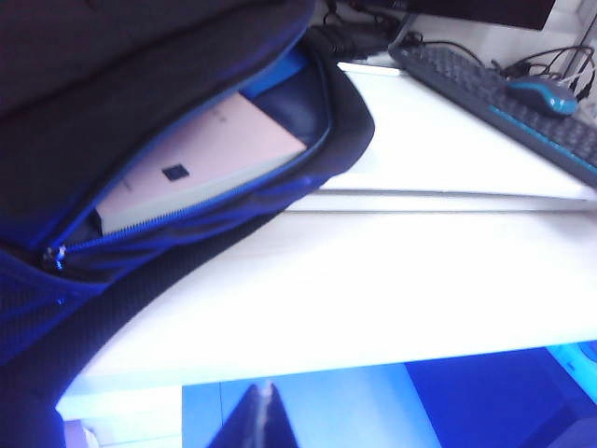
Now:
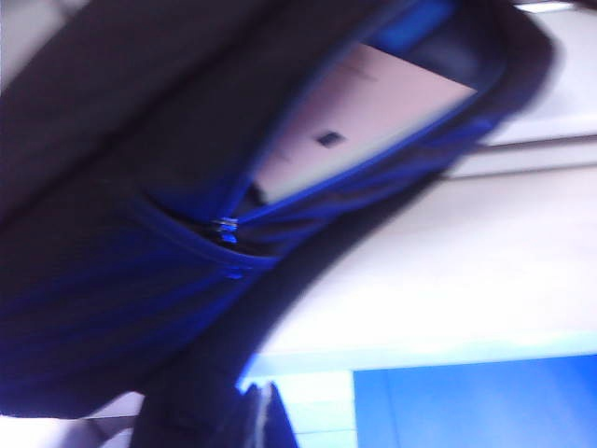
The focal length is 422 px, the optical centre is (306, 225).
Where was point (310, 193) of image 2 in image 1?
[147, 227]
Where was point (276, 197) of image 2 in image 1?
[113, 227]
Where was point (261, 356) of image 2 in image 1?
[83, 377]
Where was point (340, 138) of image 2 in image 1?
[185, 173]
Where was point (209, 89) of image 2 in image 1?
[50, 118]
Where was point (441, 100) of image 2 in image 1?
[278, 152]
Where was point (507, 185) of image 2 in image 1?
[331, 223]
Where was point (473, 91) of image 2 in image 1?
[303, 148]
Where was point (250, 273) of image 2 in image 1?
[78, 298]
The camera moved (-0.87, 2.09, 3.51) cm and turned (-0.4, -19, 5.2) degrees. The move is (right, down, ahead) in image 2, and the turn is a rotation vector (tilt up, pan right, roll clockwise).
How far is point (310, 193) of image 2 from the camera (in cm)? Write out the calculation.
Same point in image 1: (147, 227)
Lens distortion: small
Corrected for the turn = (147, 227) rotated by (0.4, 19, -5.2) degrees = (294, 231)
Parallax in y = 231 - 193 = 38 px
Pixels from centre = 231 - 225 = 6 px
Depth = (focal length * move down - pixels from centre * move ahead) / parallax = (422 * 2.09 - 6 * 3.51) / 38 = (881.98 - 21.06) / 38 = 860.92 / 38 = 22.7 cm
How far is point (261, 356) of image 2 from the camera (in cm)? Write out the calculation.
Same point in image 1: (83, 377)
Lens distortion: small
Corrected for the turn = (83, 377) rotated by (0.4, 19, -5.2) degrees = (253, 370)
Parallax in y = 370 - 356 = 14 px
Pixels from centre = 370 - 225 = 145 px
Depth = (focal length * move down - pixels from centre * move ahead) / parallax = (422 * 2.09 - 145 * 3.51) / 14 = (881.98 - 508.95) / 14 = 373.03 / 14 = 26.6 cm
